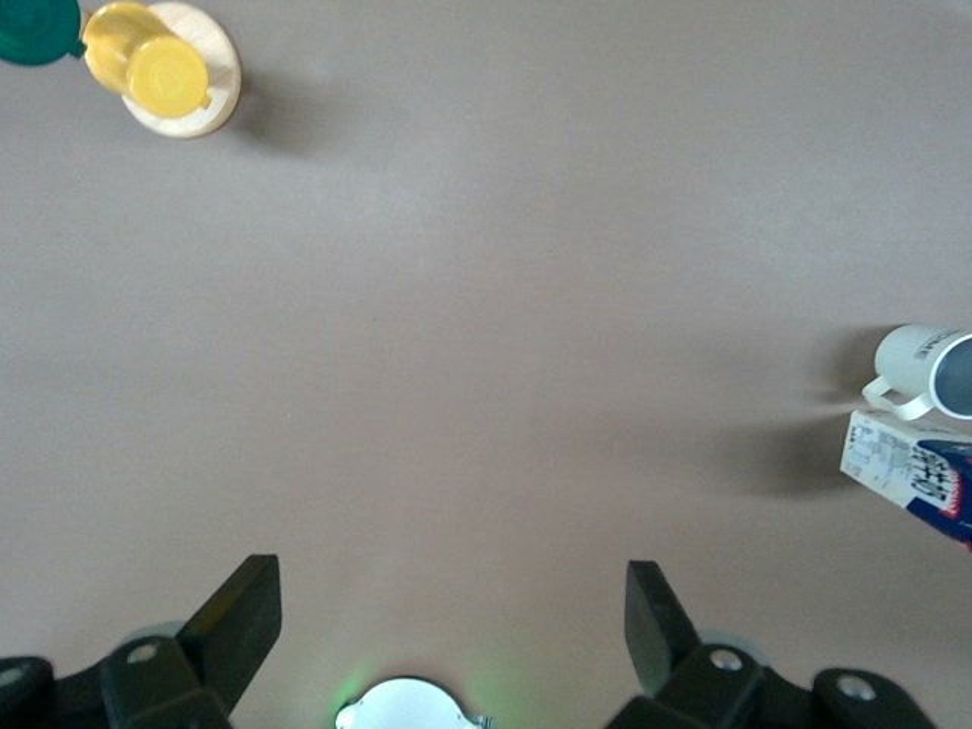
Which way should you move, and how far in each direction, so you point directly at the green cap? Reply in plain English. Just 27.9 cm left and 26.1 cm up.
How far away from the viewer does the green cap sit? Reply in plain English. It's 37.5 cm away.
